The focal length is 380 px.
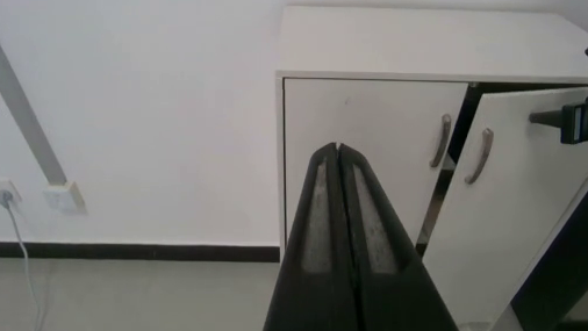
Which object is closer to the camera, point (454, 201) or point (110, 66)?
point (454, 201)

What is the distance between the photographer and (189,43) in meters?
0.797

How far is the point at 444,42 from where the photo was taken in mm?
601

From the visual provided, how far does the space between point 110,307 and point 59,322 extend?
5.32 inches

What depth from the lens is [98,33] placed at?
78.8cm

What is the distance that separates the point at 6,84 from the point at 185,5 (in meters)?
0.441

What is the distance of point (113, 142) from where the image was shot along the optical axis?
952 mm

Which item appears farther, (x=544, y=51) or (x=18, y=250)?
(x=18, y=250)

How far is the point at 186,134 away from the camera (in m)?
0.933

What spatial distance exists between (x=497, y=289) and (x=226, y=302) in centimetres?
73.0

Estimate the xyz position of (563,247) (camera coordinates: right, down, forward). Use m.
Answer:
(0.648, 0.199, 0.893)

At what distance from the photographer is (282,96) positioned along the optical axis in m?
0.516

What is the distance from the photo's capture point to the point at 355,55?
0.551m

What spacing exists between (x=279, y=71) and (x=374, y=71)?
0.128m

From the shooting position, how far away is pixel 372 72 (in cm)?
51.2

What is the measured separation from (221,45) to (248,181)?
369 millimetres

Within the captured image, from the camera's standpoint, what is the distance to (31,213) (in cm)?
111.3

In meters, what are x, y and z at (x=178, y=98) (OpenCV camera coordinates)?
(-0.260, -0.151, 0.873)

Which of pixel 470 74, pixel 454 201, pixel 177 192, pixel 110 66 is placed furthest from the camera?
pixel 177 192

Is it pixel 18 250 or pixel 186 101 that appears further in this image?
pixel 18 250

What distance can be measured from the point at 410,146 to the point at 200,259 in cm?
85.0

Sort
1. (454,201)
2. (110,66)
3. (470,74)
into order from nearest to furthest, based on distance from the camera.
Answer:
(470,74)
(454,201)
(110,66)

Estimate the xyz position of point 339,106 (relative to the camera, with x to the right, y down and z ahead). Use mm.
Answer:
(65, -83, 541)
